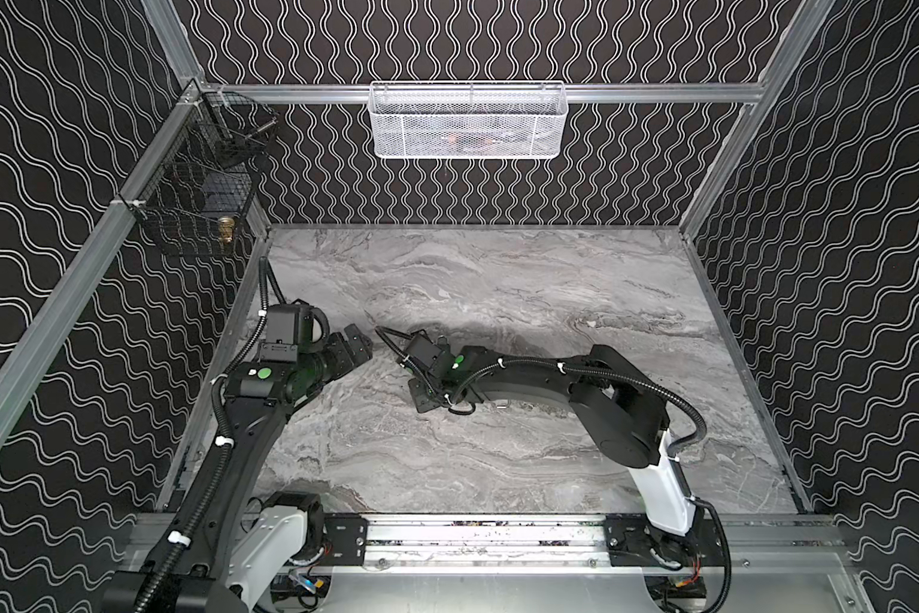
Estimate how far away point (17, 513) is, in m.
0.545
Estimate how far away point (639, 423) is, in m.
0.527
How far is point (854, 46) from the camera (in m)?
0.746
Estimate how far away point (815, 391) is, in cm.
81.5
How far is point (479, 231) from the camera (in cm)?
122.0
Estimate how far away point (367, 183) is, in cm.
116.0
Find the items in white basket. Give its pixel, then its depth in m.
(449, 138), 0.975 m
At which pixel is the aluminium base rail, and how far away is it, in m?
(797, 547), 0.769 m
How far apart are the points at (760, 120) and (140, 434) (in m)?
1.380
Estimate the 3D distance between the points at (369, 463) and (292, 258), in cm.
57.0
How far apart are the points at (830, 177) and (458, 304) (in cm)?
74.6
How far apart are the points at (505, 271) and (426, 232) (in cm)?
24.6
